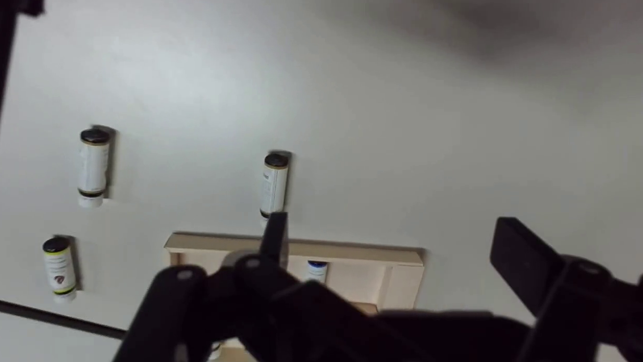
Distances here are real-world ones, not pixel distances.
Prompt: How far is it from the point at <231, 98> over to the point at <609, 269>? Round it.
Response: about 20 in

Prompt: How far away from the viewer does the point at <157, 175> sit? Round it.
Response: about 15 in

Prompt: Which is nearer to the camera, would you say: the point at <609, 269> or the point at <209, 63>?
Response: the point at <209, 63>

Prompt: What distance separates the point at <231, 98> from the camera? Round it.
Response: about 14 in

